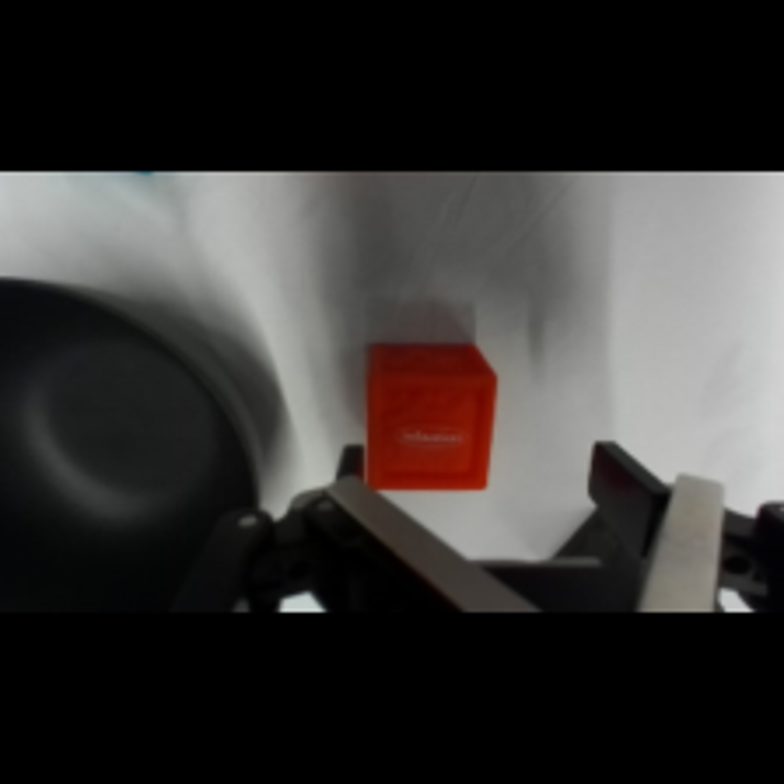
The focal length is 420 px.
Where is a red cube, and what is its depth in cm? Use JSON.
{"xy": [432, 411], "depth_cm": 18.6}
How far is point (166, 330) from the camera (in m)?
0.168
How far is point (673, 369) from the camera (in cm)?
23.3
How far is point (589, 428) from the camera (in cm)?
24.4
